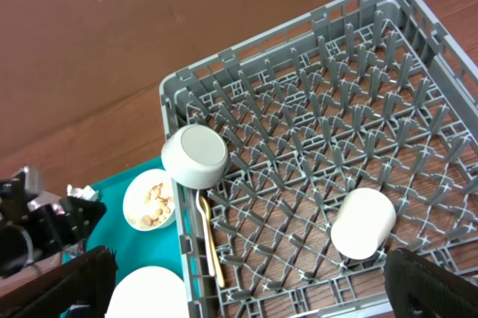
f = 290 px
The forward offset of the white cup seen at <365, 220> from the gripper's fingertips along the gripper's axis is 21.6cm.
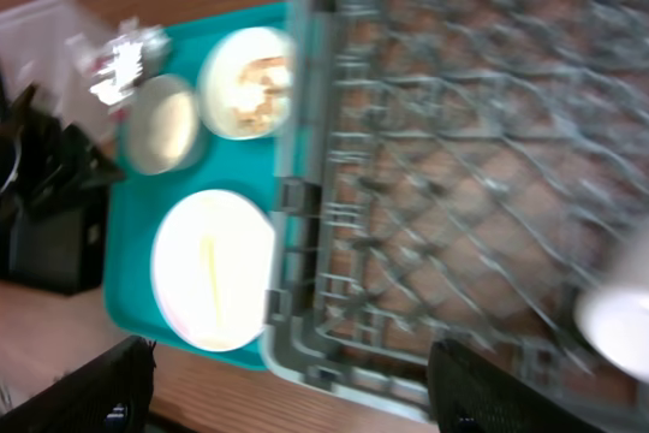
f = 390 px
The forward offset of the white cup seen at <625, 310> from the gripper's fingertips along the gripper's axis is 9.7cm.
